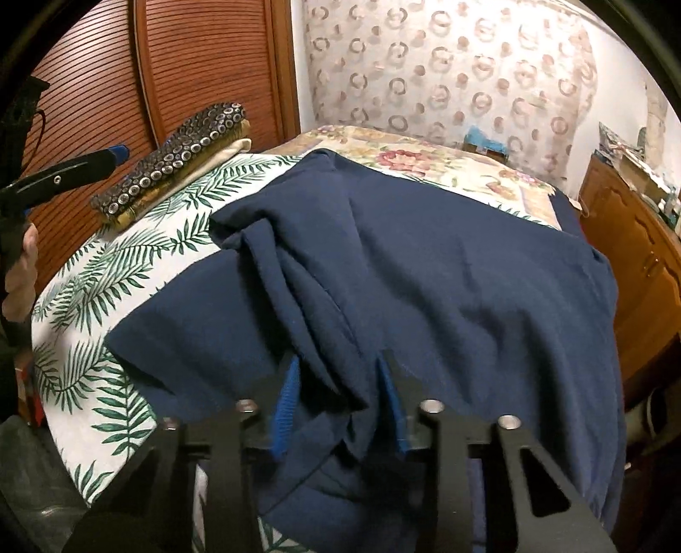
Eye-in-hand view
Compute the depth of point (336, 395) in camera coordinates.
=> 10.8 cm.
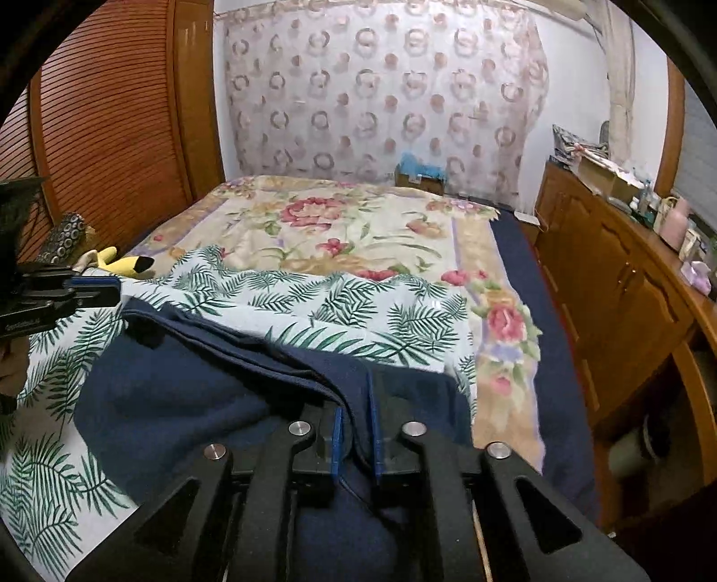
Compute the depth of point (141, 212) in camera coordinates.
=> 82.4 cm.
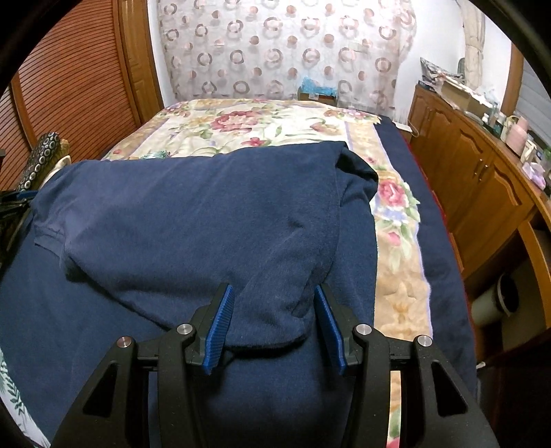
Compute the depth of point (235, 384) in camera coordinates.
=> 9.3 cm.
